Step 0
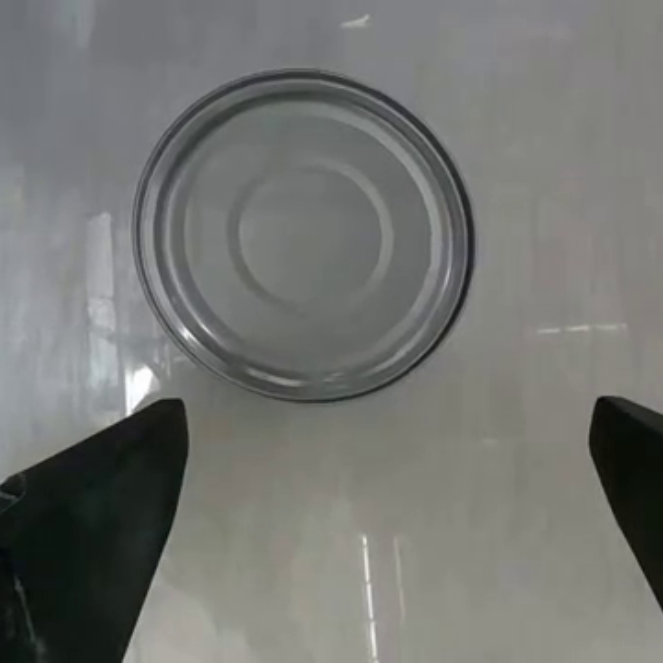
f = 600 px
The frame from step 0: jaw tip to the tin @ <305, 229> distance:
9.9cm
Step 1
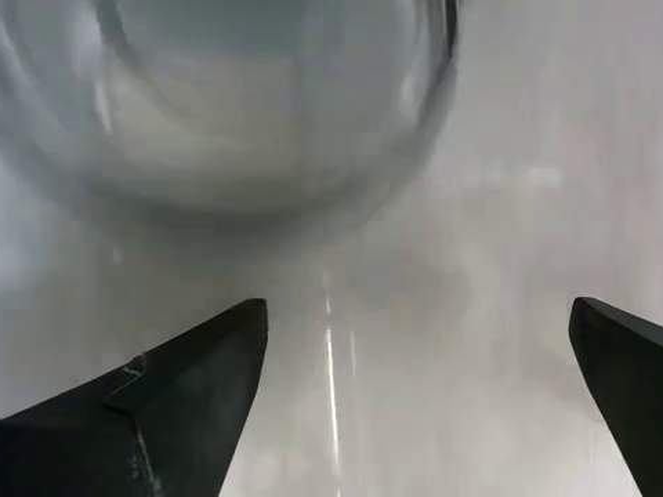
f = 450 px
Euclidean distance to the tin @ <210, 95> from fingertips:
7.7cm
